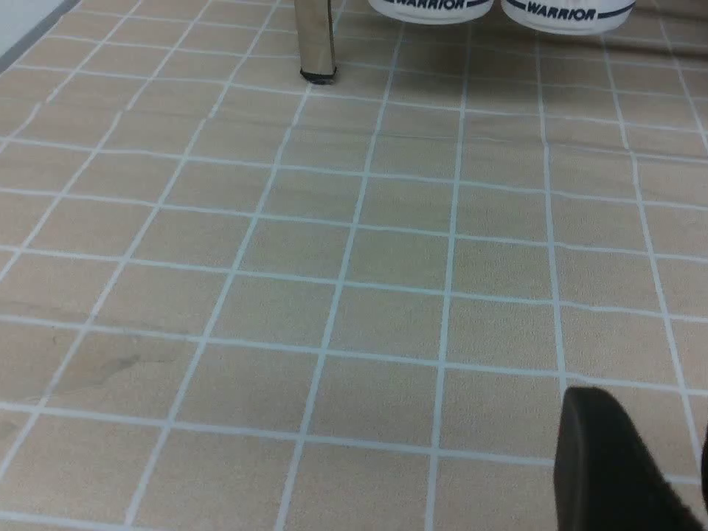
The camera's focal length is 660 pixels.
### For point (439, 353) and point (588, 454), whose distance to the camera is larger?
I think point (439, 353).

### Could you estimate how far point (410, 441) is from the camera?
The camera is 9.4 inches from point (410, 441).

### Nearer to camera: point (498, 82), or point (554, 448)?
I'd say point (554, 448).

### does point (161, 456) exceed 4.2 inches in distance from the camera
yes

### How long would a straight line from point (498, 82) to point (435, 403) be?
Around 9.9 inches.

